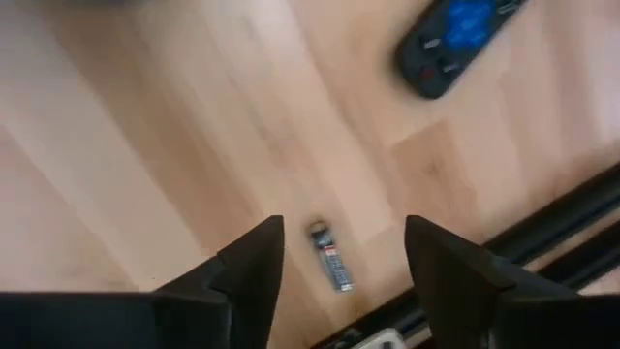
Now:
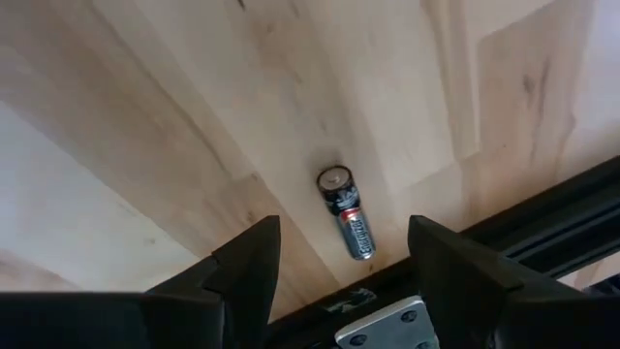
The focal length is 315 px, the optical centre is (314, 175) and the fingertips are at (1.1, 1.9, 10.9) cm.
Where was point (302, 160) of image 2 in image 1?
[298, 216]
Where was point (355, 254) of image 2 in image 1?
[336, 287]
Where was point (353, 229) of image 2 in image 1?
[331, 262]
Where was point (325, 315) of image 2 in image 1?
out of view
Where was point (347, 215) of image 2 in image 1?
[325, 251]
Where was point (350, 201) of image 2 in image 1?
[328, 241]
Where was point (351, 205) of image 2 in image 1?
[327, 243]
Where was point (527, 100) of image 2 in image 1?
[434, 180]
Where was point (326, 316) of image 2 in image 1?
out of view
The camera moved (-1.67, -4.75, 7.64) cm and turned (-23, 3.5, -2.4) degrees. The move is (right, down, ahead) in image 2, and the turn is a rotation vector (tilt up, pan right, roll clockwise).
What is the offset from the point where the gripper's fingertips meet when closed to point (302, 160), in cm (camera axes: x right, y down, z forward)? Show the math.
In image 1: (298, 216)
Lens distortion: small
Without the rotation = (298, 216) rotated by (23, -3.5, 2.4) degrees = (279, 86)
Disparity in y = 86 − 160 = -74 px
Pixels from centre = 86 − 175 = -89 px
Depth = (focal length × move down − pixels from centre × move ahead) ÷ disparity = (315 × (-4.75) − (-89) × 7.64) ÷ (-74) = (-1496.25 − (-679.96)) ÷ (-74) = -816.29 ÷ (-74) = 11.0 cm
Right of the camera = (x − centre x) × depth ÷ focal length = (302 − 314) × 11.0 ÷ 315 = -0.4 cm
Down from the camera = (y − centre y) × depth ÷ focal length = (160 − 175) × 11.0 ÷ 315 = -0.5 cm
From the fingertips = (right, down, depth) − fingertips = (-0.4, -0.5, 11.0) − (1.1, 1.9, 10.9) = (-1.5, -2.4, 0.1) cm
Between the fingers? no
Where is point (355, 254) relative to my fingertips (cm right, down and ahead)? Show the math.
In image 1: (336, 287)
Lens distortion: small
Without the rotation = (336, 287) rotated by (23, -3.5, 2.4) degrees = (314, 156)
Disparity in y = 156 − 254 = -98 px
Pixels from centre = 156 − 175 = -19 px
Depth = (focal length × move down − pixels from centre × move ahead) ÷ disparity = (315 × (-4.75) − (-19) × 7.64) ÷ (-98) = (-1496.25 − (-145.16)) ÷ (-98) = -1351.09 ÷ (-98) = 13.8 cm
Right of the camera = (x − centre x) × depth ÷ focal length = (355 − 314) × 13.8 ÷ 315 = 1.8 cm
Down from the camera = (y − centre y) × depth ÷ focal length = (254 − 175) × 13.8 ÷ 315 = 3.5 cm
From the fingertips = (right, down, depth) − fingertips = (1.8, 3.5, 13.8) − (1.1, 1.9, 10.9) = (0.7, 1.6, 2.9) cm
Between the fingers? no
